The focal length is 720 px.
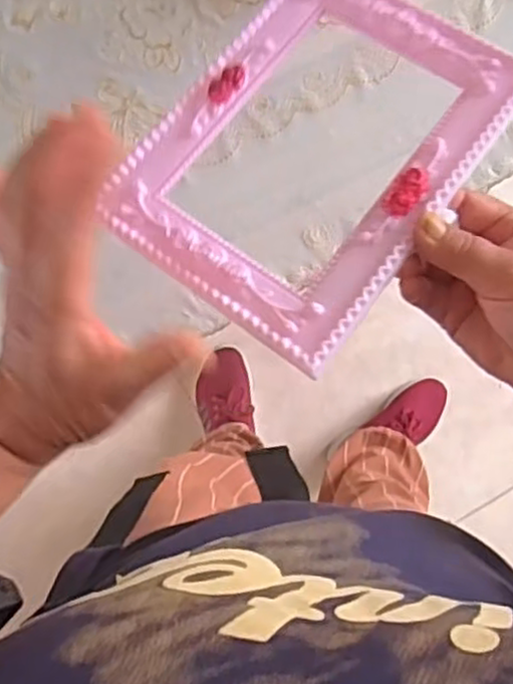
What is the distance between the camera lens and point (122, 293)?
27.12 inches

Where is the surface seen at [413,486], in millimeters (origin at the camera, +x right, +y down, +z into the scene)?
(234, 213, 1068)

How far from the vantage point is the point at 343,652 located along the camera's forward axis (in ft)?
0.70

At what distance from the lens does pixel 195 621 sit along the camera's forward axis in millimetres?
222

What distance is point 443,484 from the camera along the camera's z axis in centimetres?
126.2

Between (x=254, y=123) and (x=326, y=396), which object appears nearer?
(x=254, y=123)

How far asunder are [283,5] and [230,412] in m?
0.83

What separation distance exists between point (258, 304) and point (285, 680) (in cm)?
18.9

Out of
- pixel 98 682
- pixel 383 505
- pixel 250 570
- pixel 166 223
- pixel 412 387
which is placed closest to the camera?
pixel 98 682

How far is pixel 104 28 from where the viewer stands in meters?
0.69

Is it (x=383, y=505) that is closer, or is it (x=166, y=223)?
(x=166, y=223)

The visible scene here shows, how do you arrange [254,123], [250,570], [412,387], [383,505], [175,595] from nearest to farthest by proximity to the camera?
1. [175,595]
2. [250,570]
3. [254,123]
4. [383,505]
5. [412,387]

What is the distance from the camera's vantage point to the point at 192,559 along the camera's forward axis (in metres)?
0.26

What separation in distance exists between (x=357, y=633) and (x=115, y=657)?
0.07 m

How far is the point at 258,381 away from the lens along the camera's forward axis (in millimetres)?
1236

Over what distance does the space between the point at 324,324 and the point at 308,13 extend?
19.0 centimetres

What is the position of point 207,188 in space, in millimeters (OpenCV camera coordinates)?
(-47, -151, 702)

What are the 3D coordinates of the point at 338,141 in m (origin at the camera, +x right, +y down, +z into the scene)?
(0.082, -0.201, 0.701)

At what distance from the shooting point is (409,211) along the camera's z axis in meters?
0.35

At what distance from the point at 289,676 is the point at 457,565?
0.524ft

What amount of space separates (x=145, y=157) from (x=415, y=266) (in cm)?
15.9

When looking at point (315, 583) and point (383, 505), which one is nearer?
point (315, 583)

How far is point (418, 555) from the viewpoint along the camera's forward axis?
0.33 m
